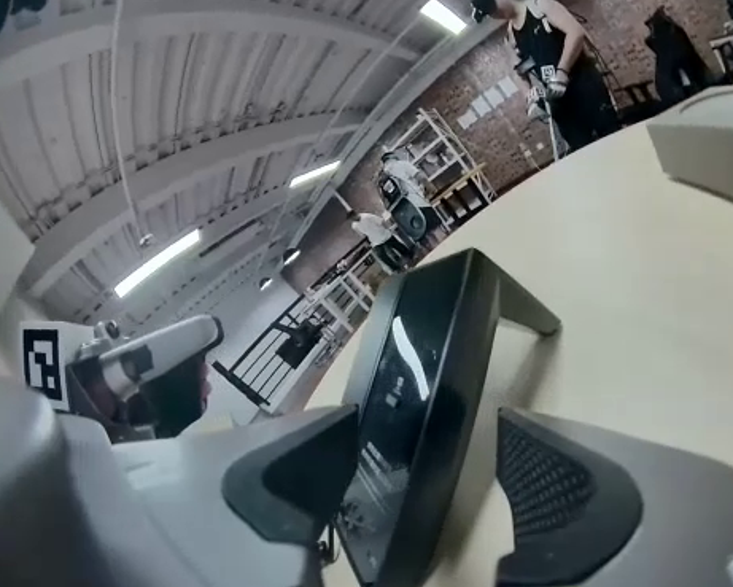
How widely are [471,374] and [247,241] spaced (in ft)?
20.437

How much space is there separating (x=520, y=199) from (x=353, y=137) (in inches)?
185.79

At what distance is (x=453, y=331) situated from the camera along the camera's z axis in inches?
4.17

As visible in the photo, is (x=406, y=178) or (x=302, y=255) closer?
(x=406, y=178)

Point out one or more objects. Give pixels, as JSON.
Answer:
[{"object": "telephone", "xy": [415, 417]}]

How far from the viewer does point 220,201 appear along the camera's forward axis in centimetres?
362.9

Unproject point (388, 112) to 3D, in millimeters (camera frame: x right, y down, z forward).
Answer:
(254, -3425, 3896)

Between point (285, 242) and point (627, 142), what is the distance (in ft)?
22.352

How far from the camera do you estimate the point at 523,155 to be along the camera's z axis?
3071 mm

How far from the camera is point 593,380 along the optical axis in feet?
0.312

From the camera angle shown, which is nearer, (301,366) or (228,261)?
(301,366)

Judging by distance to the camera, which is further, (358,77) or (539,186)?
(358,77)

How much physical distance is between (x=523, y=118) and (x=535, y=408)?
4.532 m

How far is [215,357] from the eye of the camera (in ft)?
16.417

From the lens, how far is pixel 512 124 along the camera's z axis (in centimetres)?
289.5

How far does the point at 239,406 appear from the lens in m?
5.093

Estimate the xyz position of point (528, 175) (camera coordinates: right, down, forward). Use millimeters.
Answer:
(2686, -2080, 3213)

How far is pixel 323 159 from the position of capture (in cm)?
486.6
